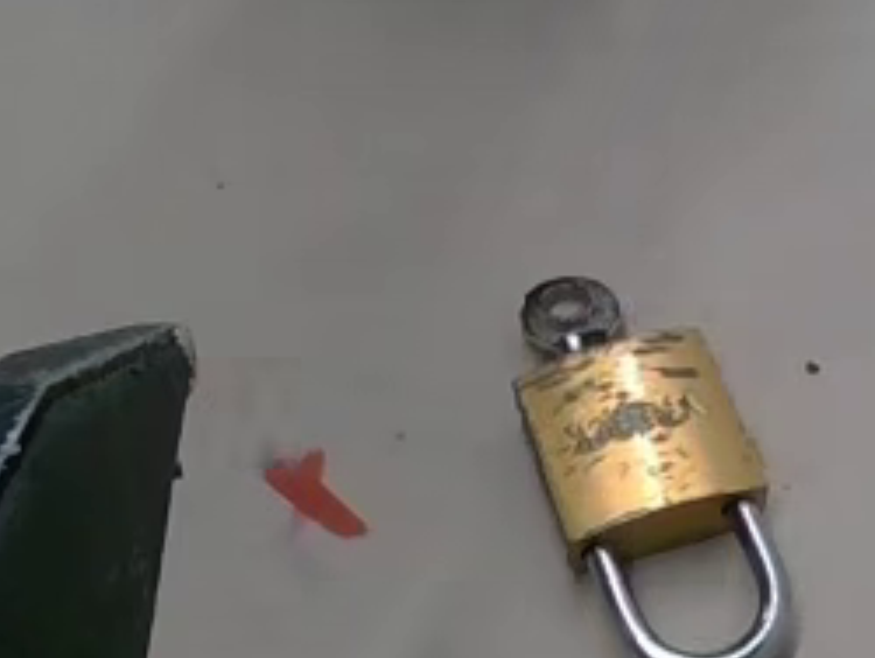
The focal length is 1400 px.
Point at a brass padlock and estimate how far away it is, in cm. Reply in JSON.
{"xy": [652, 467], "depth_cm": 14.8}
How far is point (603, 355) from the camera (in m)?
0.158
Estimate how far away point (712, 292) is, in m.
0.170
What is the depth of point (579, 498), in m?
0.148
